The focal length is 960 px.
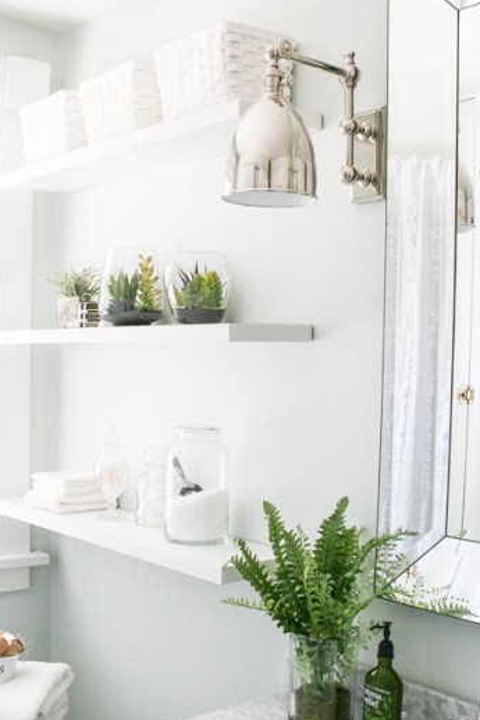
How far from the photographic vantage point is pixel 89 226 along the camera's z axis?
266 cm

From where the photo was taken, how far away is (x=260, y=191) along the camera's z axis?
1.55m

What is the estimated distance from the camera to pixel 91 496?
7.91 feet

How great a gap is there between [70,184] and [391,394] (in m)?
1.22

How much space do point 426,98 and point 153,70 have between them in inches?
27.3

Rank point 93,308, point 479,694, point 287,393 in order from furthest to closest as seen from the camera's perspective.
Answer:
point 93,308 > point 287,393 > point 479,694

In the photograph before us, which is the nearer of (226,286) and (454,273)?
(454,273)

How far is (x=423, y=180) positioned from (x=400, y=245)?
0.12m

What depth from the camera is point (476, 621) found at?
1.58 m

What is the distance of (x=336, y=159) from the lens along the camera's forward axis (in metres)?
1.92

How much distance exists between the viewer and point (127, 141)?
211cm

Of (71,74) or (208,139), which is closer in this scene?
(208,139)

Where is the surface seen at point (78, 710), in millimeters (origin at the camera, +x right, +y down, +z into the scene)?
(-451, 980, 2615)

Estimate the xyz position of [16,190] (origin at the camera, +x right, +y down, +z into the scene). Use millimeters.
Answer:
(-623, -470, 2700)

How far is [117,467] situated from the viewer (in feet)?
7.67

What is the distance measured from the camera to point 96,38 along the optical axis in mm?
2662

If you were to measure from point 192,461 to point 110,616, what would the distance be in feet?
2.21

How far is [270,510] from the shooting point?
5.57ft

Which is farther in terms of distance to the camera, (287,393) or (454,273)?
(287,393)

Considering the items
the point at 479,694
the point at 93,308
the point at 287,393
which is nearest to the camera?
the point at 479,694

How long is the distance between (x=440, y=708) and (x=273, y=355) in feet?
2.58

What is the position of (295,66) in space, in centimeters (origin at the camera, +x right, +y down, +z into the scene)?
(11, -59, 203)

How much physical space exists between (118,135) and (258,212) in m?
0.37
